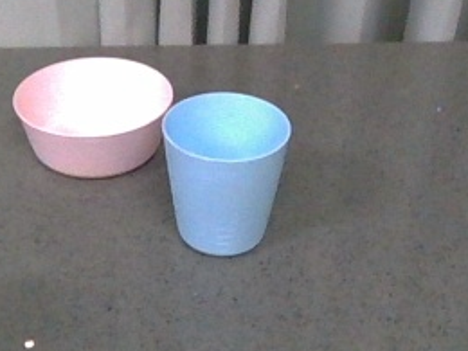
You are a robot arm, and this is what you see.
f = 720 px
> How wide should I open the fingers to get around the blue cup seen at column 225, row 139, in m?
approximately 0.065 m
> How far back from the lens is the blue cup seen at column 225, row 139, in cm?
approximately 47.2 cm
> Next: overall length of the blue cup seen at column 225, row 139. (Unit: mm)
approximately 104 mm
